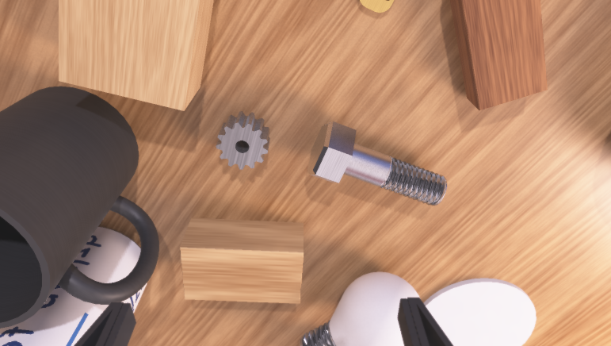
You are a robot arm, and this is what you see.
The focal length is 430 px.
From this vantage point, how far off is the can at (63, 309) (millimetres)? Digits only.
228

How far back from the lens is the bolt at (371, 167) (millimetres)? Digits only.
243

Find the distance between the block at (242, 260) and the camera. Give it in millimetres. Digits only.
266

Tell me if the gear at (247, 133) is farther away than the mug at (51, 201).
Yes.

